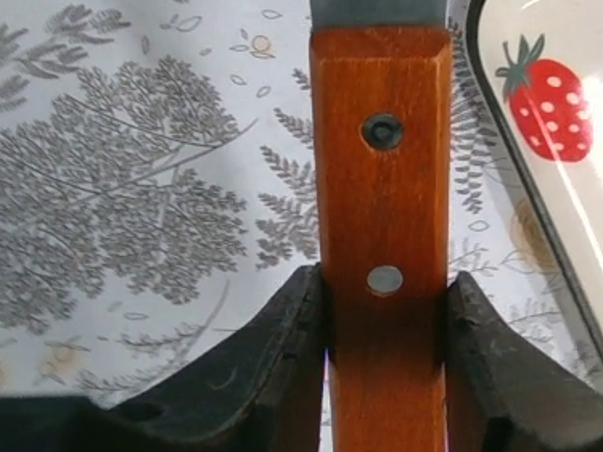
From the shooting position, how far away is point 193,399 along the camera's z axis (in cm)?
8.0

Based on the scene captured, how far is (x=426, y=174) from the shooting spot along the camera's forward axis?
11.7 cm

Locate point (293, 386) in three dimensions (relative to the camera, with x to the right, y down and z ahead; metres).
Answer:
(-0.001, 0.020, 0.090)

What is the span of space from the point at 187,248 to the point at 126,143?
0.052 meters

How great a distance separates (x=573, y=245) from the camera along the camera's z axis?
1.029 ft

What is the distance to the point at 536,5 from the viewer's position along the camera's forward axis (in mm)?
312

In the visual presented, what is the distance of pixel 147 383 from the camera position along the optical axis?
0.311 metres

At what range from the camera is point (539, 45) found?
0.312 meters

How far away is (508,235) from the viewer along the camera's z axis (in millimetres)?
317

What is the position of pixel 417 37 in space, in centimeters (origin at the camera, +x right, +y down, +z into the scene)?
(1.9, -3.0, 10.9)

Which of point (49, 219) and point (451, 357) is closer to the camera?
point (451, 357)

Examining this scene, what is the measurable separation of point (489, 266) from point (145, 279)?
154 millimetres

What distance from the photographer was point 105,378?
31.0cm

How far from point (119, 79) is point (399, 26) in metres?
0.220

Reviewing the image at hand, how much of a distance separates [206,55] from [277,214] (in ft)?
0.251

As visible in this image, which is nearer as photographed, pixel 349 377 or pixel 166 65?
pixel 349 377

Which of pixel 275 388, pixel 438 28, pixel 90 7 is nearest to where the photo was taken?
pixel 275 388

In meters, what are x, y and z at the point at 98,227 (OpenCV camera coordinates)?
(-0.085, 0.000, 0.309)

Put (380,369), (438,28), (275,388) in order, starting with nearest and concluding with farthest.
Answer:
(275,388), (438,28), (380,369)

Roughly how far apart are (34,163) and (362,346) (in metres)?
0.218

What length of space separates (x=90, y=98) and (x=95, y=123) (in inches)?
0.41

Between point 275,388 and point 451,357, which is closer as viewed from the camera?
point 275,388

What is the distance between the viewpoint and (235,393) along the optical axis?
8.3 centimetres
